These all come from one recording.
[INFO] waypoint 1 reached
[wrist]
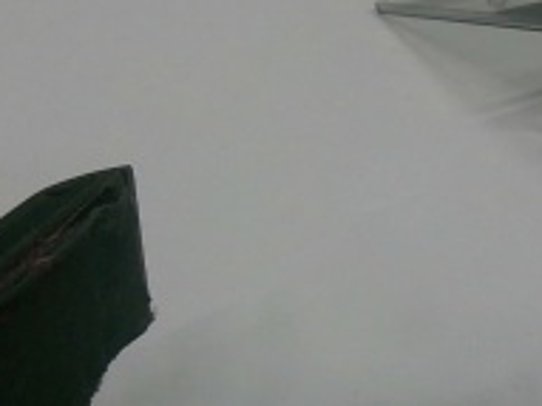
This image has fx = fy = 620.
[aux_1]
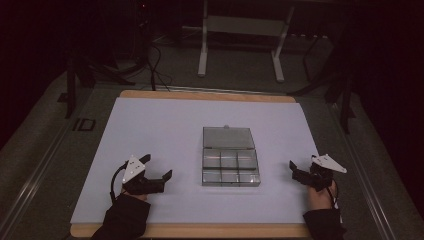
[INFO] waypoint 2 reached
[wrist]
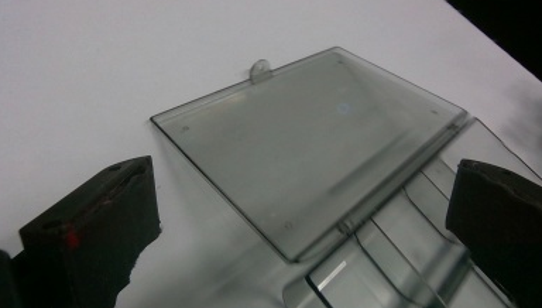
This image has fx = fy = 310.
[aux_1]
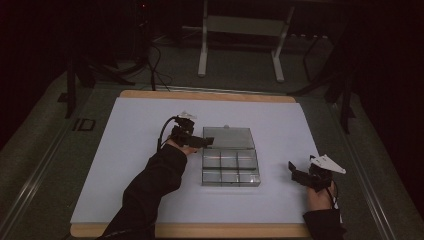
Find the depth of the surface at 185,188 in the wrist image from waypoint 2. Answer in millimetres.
177mm.
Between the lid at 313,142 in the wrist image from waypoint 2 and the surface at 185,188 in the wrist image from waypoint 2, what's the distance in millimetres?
97mm.
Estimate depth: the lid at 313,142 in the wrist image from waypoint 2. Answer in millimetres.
223mm.
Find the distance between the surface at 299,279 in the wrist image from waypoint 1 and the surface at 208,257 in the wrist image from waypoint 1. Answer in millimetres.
27mm.
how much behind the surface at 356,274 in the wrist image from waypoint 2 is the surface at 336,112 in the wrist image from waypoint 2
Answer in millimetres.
70mm.
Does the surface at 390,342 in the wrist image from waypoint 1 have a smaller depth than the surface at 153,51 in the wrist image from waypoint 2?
Yep.
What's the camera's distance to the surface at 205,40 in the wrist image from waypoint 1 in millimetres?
286mm.
